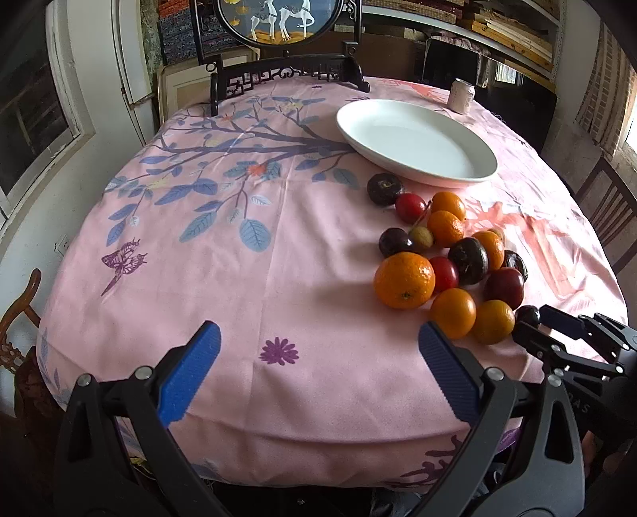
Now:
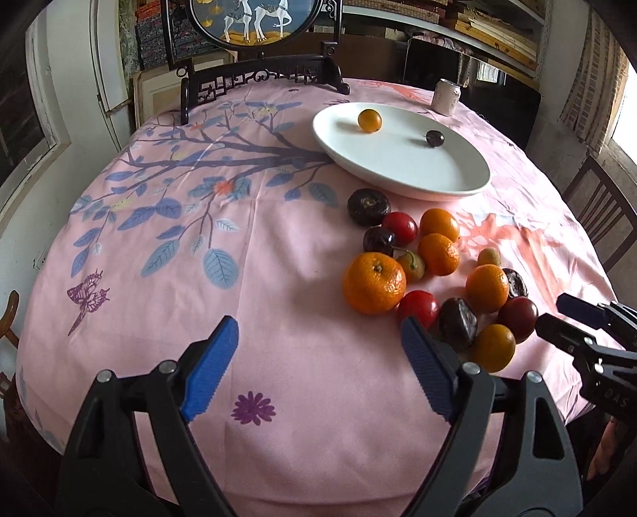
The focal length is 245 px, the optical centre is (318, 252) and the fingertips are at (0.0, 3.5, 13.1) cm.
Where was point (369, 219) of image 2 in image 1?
[385, 198]
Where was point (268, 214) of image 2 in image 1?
[297, 192]
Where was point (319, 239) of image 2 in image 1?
[342, 214]
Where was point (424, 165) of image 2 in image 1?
[437, 155]
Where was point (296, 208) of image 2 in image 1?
[321, 188]
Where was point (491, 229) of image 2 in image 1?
[497, 215]
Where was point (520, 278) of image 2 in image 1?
[521, 260]
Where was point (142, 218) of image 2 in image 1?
[179, 194]
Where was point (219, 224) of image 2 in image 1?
[253, 199]
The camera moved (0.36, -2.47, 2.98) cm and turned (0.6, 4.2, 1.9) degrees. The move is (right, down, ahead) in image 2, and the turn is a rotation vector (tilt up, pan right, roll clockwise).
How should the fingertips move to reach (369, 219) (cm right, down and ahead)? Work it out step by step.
In image 1: (385, 198)
Lens distortion: too large to triangulate
Estimated depth ≈ 21.5 cm
Right of the camera = (x - centre x) × depth / focal length = (369 - 318) × 21.5 / 245 = 4.5 cm
Down from the camera = (y - centre y) × depth / focal length = (219 - 252) × 21.5 / 245 = -2.9 cm
Offset = (right, down, depth) - fingertips = (4.5, -2.9, 21.5) - (0.0, 3.5, 13.1) = (4.5, -6.4, 8.4) cm
If I closed now, would that point be between the fingertips? no
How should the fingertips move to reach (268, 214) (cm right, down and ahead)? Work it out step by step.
In image 1: (297, 192)
Lens distortion: small
Without the rotation = (297, 192) rotated by (-0.6, -4.2, -1.9) degrees = (277, 195)
Parallax in y = 195 - 214 = -19 px
Pixels from centre = 195 - 252 = -57 px
Depth = (focal length × move down - pixels from centre × move ahead) / parallax = (245 × (-2.47) - (-57) × 2.98) / (-19) = (-605.15 - (-169.86)) / (-19) = -435.29 / (-19) = 22.9 cm
Right of the camera = (x - centre x) × depth / focal length = (268 - 318) × 22.9 / 245 = -4.7 cm
Down from the camera = (y - centre y) × depth / focal length = (214 - 252) × 22.9 / 245 = -3.6 cm
Offset = (right, down, depth) - fingertips = (-4.7, -3.6, 22.9) - (0.0, 3.5, 13.1) = (-4.7, -7.1, 9.8) cm
If I closed now, would that point be between the fingertips? no
